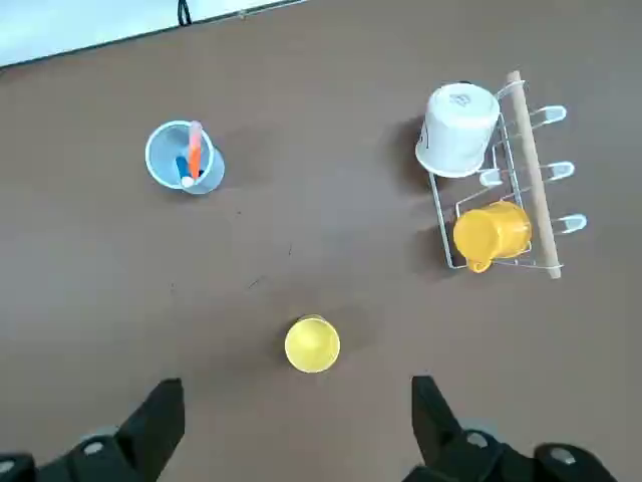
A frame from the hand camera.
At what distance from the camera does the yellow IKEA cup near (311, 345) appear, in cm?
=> Roughly 61.0 cm.
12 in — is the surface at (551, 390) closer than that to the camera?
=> No.
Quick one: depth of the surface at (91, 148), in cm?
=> Approximately 60.7 cm.
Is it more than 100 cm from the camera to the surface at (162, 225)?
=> No.
